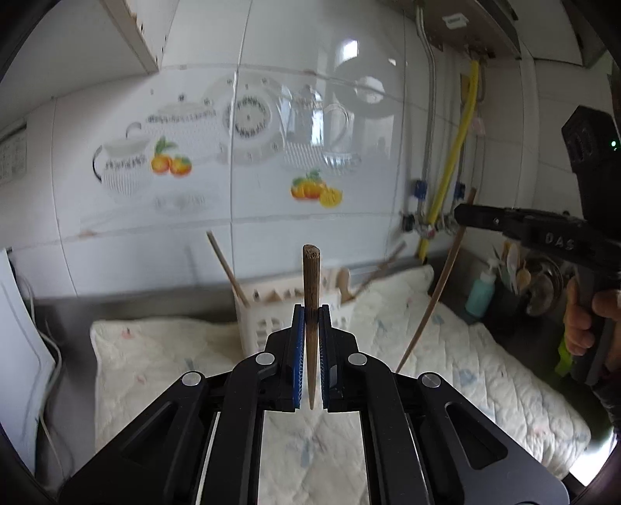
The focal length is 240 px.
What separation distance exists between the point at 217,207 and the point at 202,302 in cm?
16.2

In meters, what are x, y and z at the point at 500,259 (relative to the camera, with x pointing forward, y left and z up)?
(0.491, -0.495, -0.022)

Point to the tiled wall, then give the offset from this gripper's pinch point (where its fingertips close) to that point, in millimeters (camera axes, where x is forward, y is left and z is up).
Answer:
(311, 155), offset (246, 4, 195)

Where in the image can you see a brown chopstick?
[311, 295]

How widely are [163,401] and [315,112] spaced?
0.408 metres

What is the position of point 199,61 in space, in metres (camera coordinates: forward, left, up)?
(0.240, 0.169, 0.280)

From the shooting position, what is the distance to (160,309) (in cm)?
34.0

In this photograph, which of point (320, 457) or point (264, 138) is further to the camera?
point (264, 138)

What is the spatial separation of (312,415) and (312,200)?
345 millimetres

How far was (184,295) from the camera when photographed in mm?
354

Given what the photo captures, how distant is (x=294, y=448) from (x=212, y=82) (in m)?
0.520

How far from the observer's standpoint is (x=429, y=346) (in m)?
0.423

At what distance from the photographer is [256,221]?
15.08 inches

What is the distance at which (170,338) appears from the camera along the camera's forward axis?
344mm

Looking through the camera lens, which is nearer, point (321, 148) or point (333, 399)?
point (333, 399)

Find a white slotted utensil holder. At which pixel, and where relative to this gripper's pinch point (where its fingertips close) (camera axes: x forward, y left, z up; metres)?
(268,311), offset (0.175, 0.059, -0.044)

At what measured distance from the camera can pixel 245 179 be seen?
1.144 feet

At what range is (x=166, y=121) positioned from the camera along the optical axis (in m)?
0.260

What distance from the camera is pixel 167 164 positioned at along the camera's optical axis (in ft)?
0.942

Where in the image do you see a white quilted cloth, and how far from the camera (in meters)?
[466, 350], 0.399 meters

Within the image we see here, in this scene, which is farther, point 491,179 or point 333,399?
point 491,179
